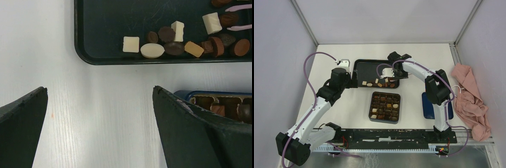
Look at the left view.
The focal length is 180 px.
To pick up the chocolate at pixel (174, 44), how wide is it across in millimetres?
33 millimetres
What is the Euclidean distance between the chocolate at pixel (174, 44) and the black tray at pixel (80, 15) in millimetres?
173 millimetres
